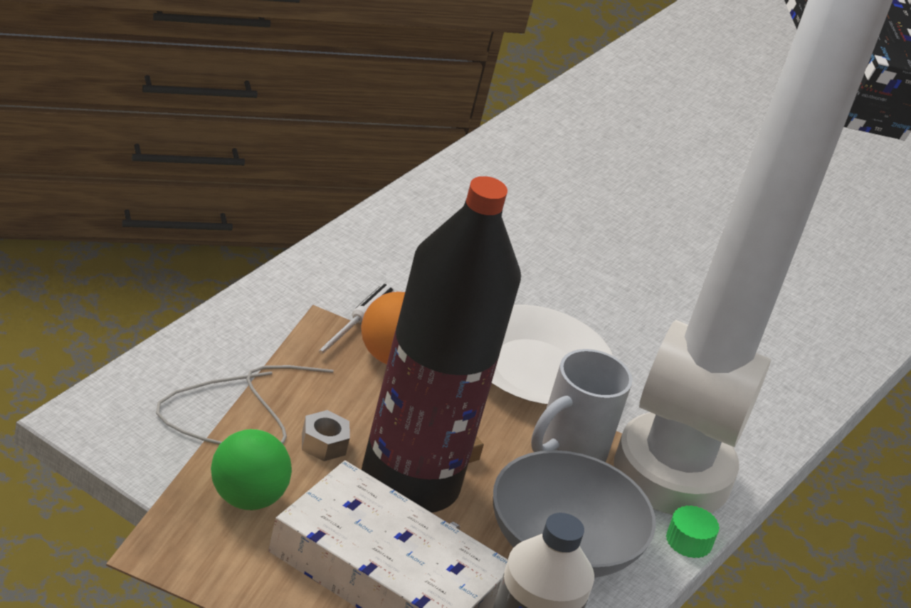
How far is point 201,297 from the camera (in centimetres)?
343.6

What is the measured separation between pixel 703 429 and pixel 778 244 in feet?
0.597

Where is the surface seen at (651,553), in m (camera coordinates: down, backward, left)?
(0.214, -1.968, -0.168)

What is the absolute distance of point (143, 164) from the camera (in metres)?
3.404

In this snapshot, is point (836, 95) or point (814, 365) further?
point (814, 365)

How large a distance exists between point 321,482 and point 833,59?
0.538 metres

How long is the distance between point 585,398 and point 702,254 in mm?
414

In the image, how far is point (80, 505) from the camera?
303.6cm

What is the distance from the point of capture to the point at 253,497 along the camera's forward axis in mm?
1866

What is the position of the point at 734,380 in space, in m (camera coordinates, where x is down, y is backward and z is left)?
(0.065, -1.940, -0.236)

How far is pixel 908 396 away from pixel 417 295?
1.944 metres

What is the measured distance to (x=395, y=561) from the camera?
1833mm

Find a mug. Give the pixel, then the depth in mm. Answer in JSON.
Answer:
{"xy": [584, 405], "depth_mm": 1980}

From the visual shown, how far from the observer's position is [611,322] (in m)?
2.217

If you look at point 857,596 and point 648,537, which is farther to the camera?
point 857,596

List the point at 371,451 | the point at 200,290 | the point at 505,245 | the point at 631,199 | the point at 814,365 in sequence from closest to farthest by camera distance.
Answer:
the point at 505,245
the point at 371,451
the point at 814,365
the point at 631,199
the point at 200,290

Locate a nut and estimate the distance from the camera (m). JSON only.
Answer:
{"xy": [324, 443], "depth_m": 1.958}

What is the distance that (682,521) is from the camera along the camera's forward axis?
1.974m

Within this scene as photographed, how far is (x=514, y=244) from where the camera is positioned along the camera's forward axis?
2.286 metres
